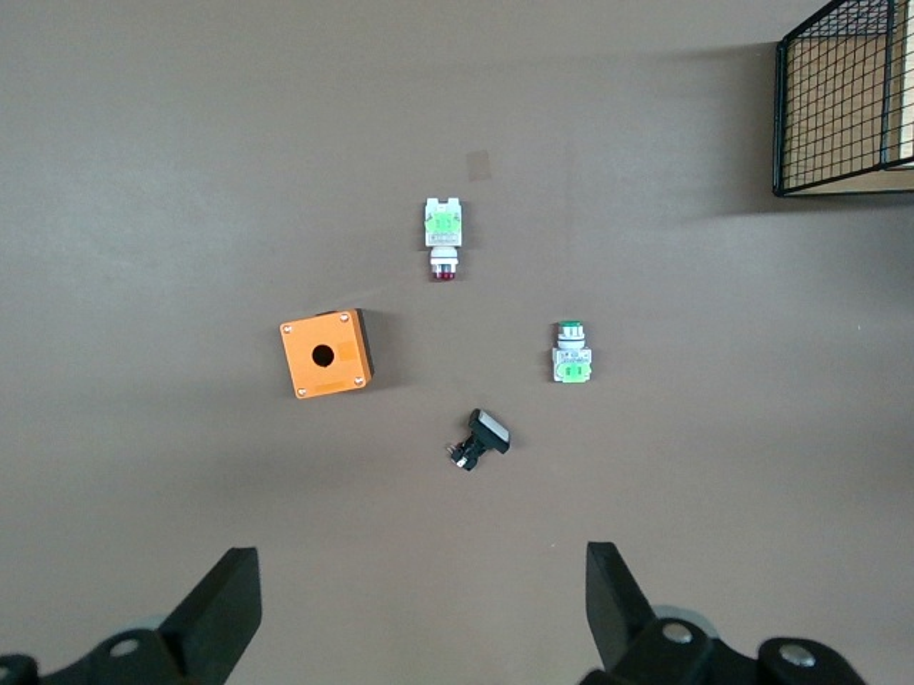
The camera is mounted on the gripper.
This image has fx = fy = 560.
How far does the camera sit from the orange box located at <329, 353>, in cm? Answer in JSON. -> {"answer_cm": 55.1}
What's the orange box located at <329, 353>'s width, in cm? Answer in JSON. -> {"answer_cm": 8.0}
